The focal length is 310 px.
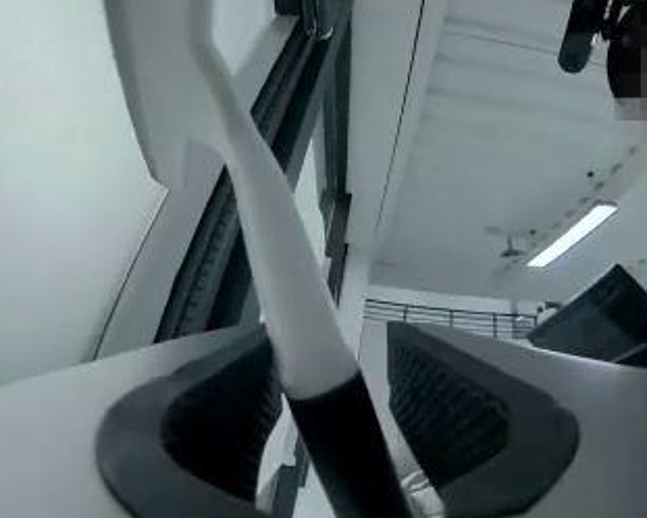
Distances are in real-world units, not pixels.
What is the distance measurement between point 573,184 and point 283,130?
270.5 cm

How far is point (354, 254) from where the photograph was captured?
10.579 feet

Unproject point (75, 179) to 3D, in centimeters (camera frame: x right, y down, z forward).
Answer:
(-20.0, -5.2, 21.2)

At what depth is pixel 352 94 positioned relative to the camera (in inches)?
57.90

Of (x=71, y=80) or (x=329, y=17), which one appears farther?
(x=329, y=17)

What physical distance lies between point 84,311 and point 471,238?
3.33 metres

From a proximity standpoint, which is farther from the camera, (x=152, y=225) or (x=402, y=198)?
(x=402, y=198)

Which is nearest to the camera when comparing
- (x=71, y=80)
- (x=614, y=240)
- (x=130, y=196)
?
(x=71, y=80)

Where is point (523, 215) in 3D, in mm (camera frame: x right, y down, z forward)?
(1831, -322, 2578)

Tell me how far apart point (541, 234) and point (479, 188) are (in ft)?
3.66

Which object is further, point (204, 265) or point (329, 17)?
point (329, 17)

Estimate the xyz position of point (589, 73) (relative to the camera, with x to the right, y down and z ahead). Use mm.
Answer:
(1539, -955, 1229)

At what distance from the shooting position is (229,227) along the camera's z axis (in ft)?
1.10

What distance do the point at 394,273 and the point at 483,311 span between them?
5.155 feet

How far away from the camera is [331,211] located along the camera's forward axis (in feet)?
7.39

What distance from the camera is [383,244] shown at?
137.39 inches

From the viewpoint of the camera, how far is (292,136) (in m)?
0.42

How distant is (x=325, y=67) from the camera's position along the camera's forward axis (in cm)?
50.4

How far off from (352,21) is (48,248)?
1.38 m

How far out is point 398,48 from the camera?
3.956ft

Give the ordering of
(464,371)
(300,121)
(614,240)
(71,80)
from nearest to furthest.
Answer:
(464,371) < (71,80) < (300,121) < (614,240)

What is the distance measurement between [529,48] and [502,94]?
33.0cm

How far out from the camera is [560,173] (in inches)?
79.47
